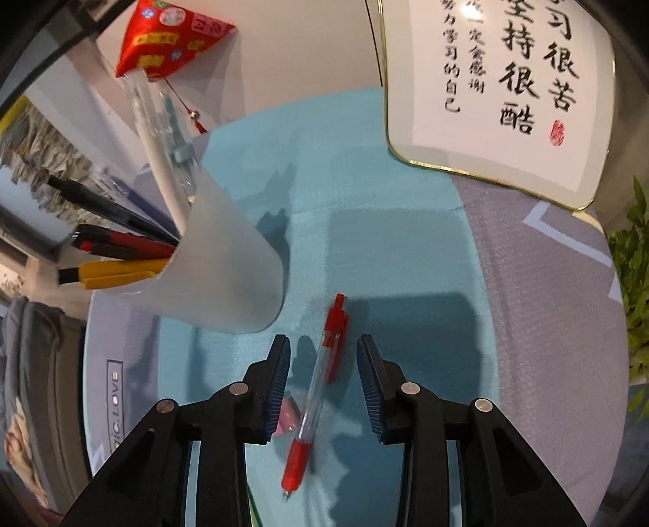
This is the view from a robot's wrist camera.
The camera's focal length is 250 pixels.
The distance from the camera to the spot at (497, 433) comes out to 50 millimetres.
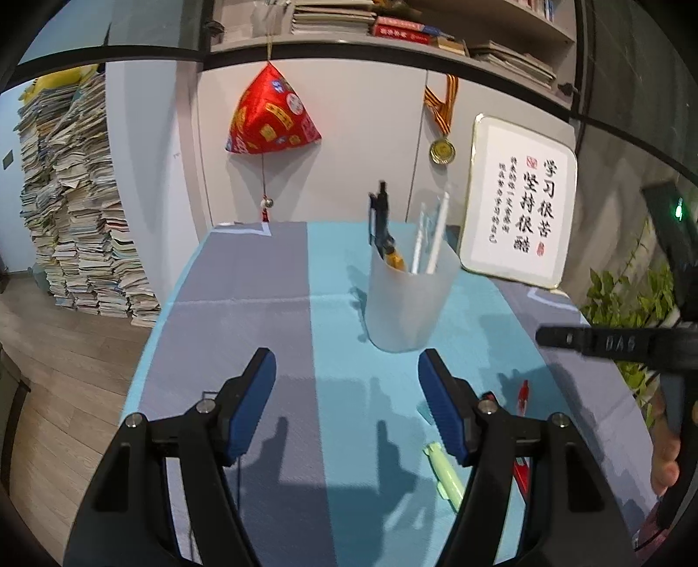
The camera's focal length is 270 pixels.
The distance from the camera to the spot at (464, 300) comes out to 313 millimetres.
